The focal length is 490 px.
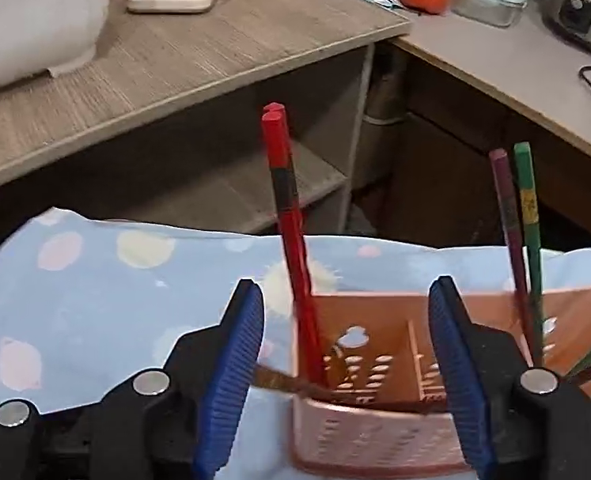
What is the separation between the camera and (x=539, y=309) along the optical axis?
0.778 feet

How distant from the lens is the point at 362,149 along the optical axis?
3.374 feet

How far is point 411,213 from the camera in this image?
109.8cm

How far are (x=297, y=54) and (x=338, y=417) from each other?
50.3 centimetres

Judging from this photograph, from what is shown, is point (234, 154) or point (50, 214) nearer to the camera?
point (50, 214)

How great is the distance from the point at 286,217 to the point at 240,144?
84.8cm

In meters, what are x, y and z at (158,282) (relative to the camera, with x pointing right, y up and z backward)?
(-0.114, -0.038, -0.397)

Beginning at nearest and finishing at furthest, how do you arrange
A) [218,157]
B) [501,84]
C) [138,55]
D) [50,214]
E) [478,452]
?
[478,452] < [50,214] < [138,55] < [501,84] < [218,157]

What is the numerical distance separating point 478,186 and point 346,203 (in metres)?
0.274

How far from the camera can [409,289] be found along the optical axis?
0.410 m

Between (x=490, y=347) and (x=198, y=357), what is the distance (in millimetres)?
56

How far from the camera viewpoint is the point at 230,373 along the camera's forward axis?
92 millimetres

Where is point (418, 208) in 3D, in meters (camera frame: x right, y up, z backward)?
(0.276, 0.068, -1.069)

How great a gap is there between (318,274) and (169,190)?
568 mm

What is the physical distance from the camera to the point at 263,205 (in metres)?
0.912

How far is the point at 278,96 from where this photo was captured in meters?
1.022

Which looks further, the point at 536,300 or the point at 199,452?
the point at 536,300

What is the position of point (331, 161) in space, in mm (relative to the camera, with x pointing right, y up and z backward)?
(73, 160, -987)

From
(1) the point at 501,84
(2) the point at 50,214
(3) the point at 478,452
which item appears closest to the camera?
(3) the point at 478,452

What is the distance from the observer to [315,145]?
998 mm

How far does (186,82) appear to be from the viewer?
1.769ft

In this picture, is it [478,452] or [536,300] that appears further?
[536,300]

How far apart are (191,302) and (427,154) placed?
28.03 inches
